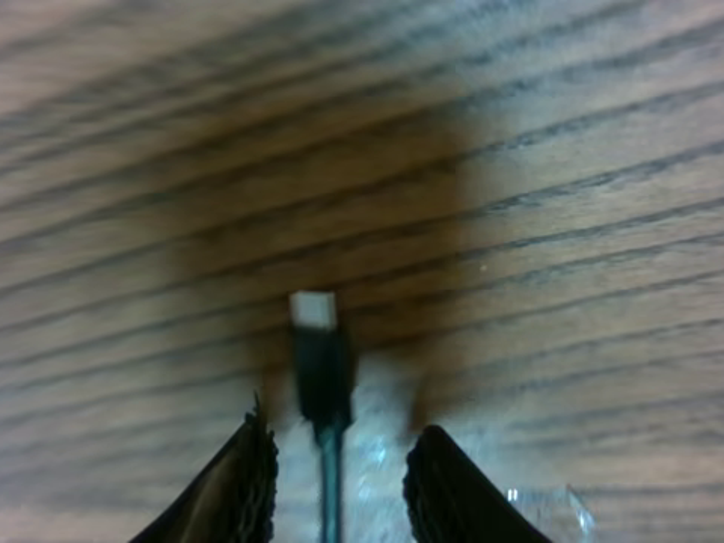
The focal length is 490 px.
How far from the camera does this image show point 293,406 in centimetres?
10.2

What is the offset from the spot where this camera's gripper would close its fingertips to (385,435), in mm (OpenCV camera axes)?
(6, 0, 8)

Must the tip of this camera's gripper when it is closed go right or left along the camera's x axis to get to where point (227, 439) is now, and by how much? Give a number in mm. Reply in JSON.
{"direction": "left", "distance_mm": 28}

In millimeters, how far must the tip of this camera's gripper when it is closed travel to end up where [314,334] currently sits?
23

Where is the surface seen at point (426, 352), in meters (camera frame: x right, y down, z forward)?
(0.013, 0.016, 0.098)

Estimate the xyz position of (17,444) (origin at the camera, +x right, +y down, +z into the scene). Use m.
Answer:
(-0.077, 0.039, 0.107)

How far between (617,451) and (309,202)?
0.08m

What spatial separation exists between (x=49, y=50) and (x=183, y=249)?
0.135 feet

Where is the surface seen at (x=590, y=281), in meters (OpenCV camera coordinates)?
(0.043, 0.002, 0.093)

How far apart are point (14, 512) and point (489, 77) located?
0.14 metres

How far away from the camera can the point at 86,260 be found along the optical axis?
9.5cm

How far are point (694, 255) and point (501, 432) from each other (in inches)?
1.97

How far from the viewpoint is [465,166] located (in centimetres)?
8.7

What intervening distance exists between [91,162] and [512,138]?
0.251 feet

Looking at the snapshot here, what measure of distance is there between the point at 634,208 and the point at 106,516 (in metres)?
0.13

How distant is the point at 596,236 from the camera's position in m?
0.09

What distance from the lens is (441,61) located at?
83 millimetres

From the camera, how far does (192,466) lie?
10.7 centimetres

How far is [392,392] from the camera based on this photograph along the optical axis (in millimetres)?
100

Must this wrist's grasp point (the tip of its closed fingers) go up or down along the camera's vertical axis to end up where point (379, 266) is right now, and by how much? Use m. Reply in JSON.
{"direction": "up", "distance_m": 0.035}

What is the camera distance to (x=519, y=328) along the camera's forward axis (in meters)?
0.10

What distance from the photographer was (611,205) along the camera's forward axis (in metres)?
0.09
